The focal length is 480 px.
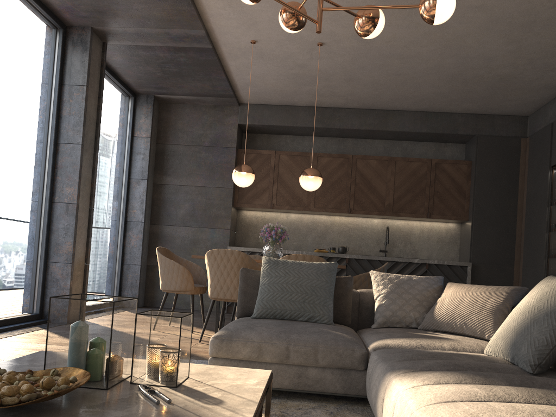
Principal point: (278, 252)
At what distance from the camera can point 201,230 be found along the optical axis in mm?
6978

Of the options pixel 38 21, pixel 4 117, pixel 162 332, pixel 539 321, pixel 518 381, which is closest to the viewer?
pixel 162 332

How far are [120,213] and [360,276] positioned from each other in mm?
3696

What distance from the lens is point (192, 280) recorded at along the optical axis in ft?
15.5

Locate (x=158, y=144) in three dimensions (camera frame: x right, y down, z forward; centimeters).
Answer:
(-176, -160, 707)

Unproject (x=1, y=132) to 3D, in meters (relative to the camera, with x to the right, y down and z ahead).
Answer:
(-2.34, -1.02, 4.06)

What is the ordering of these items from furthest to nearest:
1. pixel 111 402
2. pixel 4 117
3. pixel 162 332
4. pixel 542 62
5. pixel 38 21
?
1. pixel 542 62
2. pixel 38 21
3. pixel 4 117
4. pixel 162 332
5. pixel 111 402

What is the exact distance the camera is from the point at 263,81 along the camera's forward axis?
6.10 m

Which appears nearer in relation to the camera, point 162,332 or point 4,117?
point 162,332

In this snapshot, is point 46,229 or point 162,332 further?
point 46,229

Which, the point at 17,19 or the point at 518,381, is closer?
the point at 518,381

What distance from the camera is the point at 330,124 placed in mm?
6895

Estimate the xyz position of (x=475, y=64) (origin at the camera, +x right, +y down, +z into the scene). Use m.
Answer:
(2.15, -2.04, 5.21)

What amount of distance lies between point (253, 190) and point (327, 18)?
3.02 metres

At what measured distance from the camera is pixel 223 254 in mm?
4125

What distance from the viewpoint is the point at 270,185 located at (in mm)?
7065

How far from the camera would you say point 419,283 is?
3.22 metres

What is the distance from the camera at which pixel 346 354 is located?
249cm

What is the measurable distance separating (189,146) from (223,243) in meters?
1.52

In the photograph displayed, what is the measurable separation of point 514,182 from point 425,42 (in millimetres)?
2829

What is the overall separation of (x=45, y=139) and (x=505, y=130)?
19.2 ft

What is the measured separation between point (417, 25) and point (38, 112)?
12.1ft

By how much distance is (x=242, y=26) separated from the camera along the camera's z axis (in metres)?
4.74
